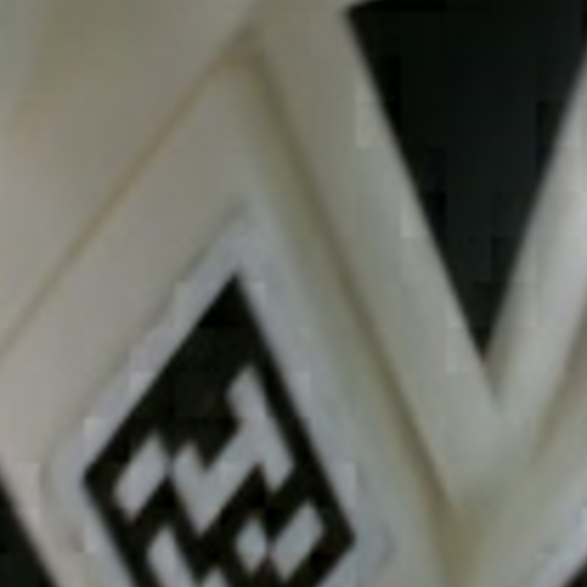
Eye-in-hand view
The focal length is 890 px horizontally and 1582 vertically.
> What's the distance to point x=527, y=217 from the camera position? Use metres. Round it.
0.18 m
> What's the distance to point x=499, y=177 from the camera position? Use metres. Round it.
0.18 m
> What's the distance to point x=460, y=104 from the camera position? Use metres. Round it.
0.18 m
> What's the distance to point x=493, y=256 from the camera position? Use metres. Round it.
0.18 m
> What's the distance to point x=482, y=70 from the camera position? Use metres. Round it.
0.18 m
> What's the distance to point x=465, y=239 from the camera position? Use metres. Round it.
0.18 m
